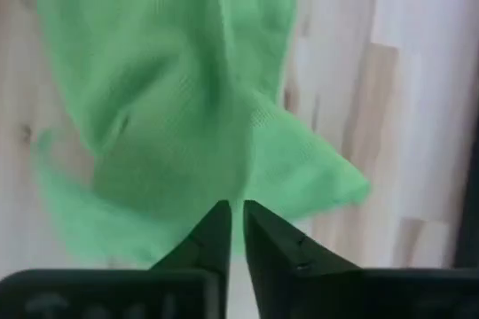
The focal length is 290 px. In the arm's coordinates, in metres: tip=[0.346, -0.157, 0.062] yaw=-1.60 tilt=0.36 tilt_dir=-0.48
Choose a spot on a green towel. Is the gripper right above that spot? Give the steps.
Green towel: pixel (167, 65)
Where the gripper would land: (207, 187)
Gap right in the image ≈ -0.024 m
Gap up in the image ≈ 0.074 m
Image right, in the arm's axes = (cos(yaw), sin(yaw)) = (cos(-1.60), sin(-1.60)) = (-0.029, -1.000)
Image up, in the arm's axes = (-sin(yaw), cos(yaw)) = (1.000, -0.029)
Move = gap right × image right + gap up × image up = -0.024 × (-0.029, -1.000) + 0.074 × (1.000, -0.029) = (0.075, 0.022) m
New position = tip + move = (0.346, -0.157) + (0.075, 0.022) = (0.421, -0.135) m
Length of the move = √(0.075² + 0.022²) = 0.078 m
Lined up (within 0.02 m)? 0.078 ≥ 0.02, so no
